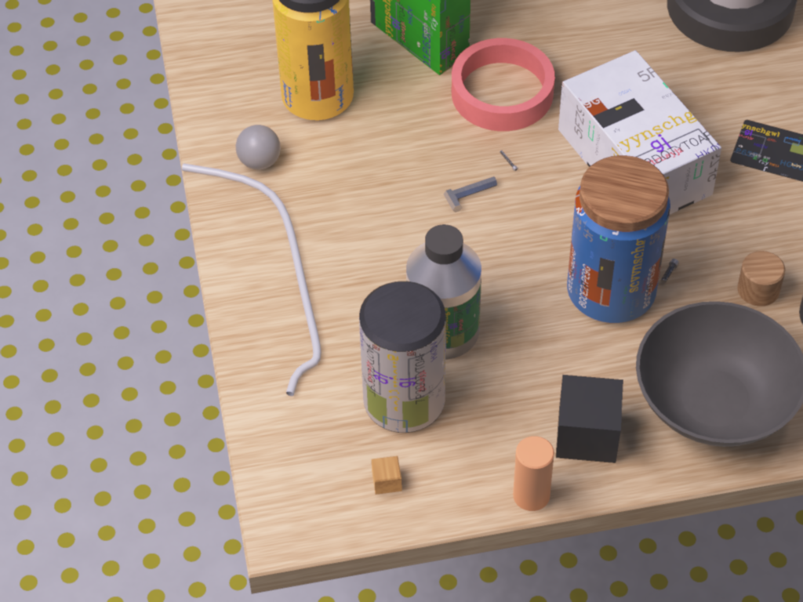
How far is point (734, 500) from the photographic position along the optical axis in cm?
147.7

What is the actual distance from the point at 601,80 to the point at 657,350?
266mm

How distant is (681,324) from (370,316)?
0.27 meters

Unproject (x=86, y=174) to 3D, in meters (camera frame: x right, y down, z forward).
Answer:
(-0.414, -0.167, 2.465)

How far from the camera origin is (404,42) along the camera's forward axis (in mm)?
1743

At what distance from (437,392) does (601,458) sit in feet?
0.46

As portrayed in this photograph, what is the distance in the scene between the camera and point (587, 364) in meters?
1.53

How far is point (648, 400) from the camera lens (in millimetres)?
1462

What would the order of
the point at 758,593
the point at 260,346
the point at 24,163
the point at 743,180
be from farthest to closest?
the point at 24,163
the point at 758,593
the point at 743,180
the point at 260,346

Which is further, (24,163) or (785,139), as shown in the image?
(24,163)

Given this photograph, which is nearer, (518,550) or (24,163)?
(518,550)

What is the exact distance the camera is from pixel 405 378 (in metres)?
1.43

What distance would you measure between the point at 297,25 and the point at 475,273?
0.28 m

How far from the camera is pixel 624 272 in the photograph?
1496mm

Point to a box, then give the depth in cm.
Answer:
[639, 126], 160.3 cm

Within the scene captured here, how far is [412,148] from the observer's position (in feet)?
5.50

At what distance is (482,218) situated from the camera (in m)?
1.63

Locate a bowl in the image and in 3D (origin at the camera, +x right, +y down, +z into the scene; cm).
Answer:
[721, 373], at (26.0, 5.9, 152.3)

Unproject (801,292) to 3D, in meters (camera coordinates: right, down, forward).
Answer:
(0.336, -0.007, 1.576)
